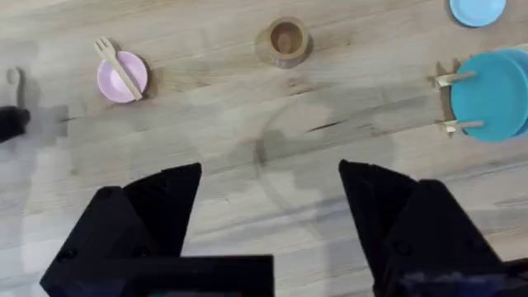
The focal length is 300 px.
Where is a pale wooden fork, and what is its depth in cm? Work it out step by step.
Location: (105, 49)
Edges: (98, 39), (141, 97)
Apparent size = √((141 - 98)² + (97 - 39)²) = 72 px
True size ≈ 11.8 cm
Depth = focal length × true size / apparent size = 300 × 11.8 / 72 = 49.2 cm
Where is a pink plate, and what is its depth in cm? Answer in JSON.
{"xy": [112, 87], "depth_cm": 47.3}
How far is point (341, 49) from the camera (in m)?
0.46
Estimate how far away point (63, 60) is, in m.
0.48
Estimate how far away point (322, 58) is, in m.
0.46
